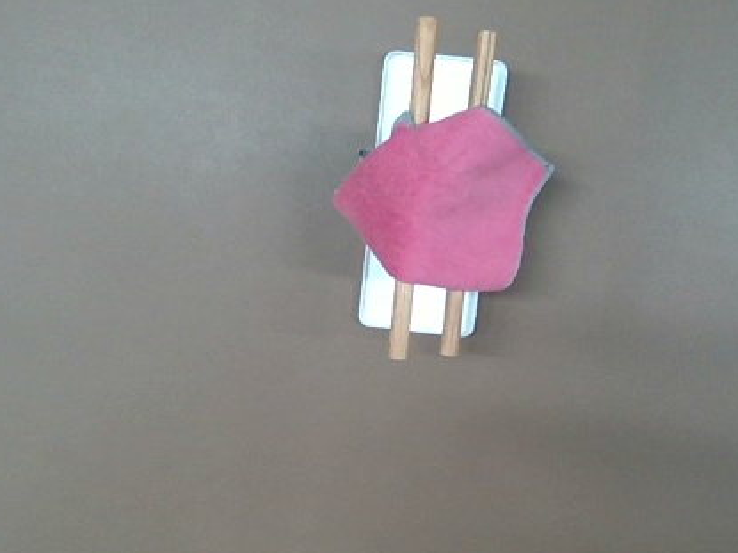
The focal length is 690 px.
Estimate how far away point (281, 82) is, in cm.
60.4
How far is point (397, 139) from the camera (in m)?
0.478
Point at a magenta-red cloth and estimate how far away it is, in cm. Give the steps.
Location: (438, 200)
Edge pixels: (387, 270), (520, 136)
Size in the image = sqrt((520 - 387)^2 + (270 - 136)^2) = 189 px
True size ≈ 13.5 cm
Depth = focal length * true size / size in the image = 690 * 13.5 / 189 = 49.3 cm
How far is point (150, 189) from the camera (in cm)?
62.7
